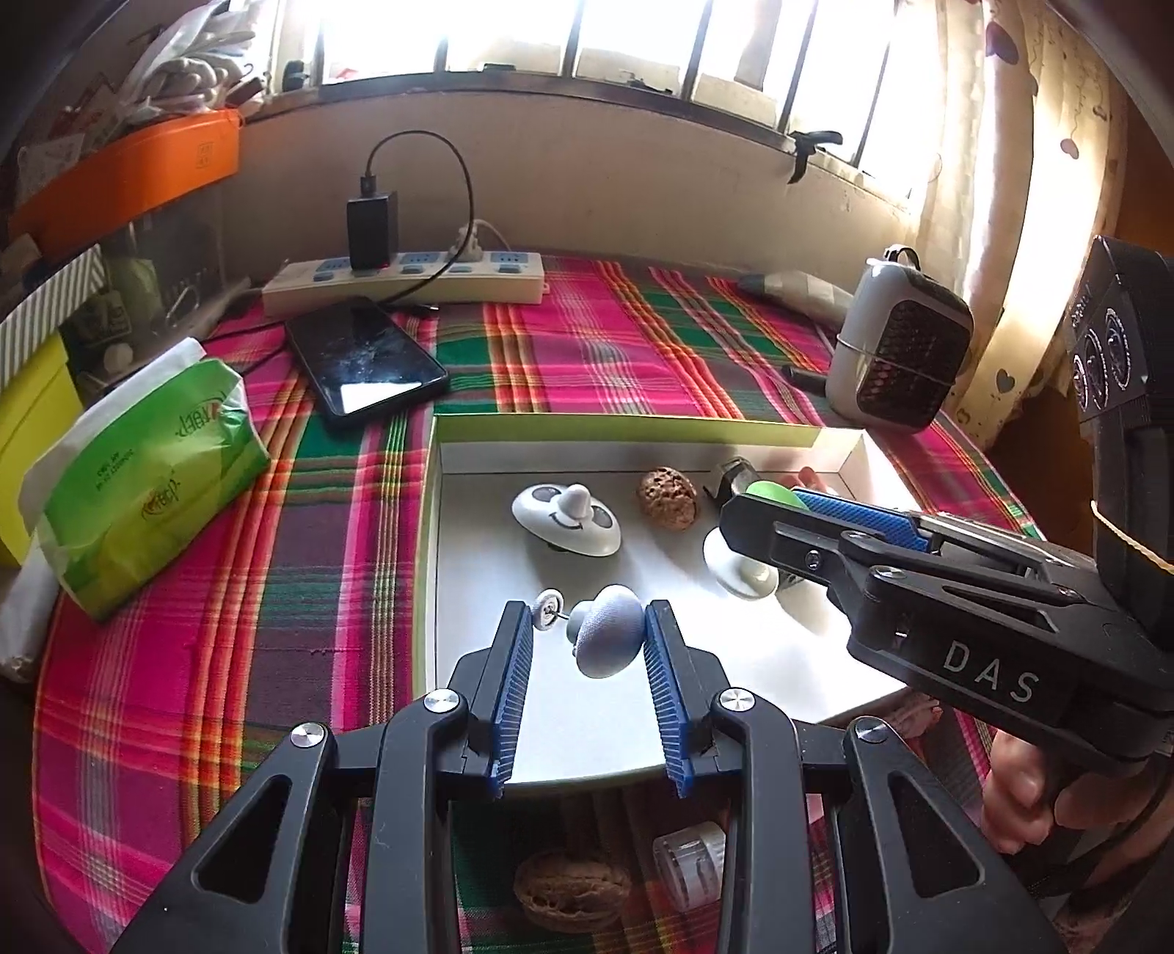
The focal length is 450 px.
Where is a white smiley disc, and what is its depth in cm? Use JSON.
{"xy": [564, 516], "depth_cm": 17.2}
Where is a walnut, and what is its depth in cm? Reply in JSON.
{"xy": [666, 499], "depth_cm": 19.0}
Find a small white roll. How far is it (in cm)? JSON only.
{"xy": [690, 859], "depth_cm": 9.3}
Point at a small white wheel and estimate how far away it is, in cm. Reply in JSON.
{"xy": [547, 610], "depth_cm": 12.6}
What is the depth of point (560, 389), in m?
0.269
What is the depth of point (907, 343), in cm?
25.5
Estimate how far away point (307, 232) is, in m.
0.372
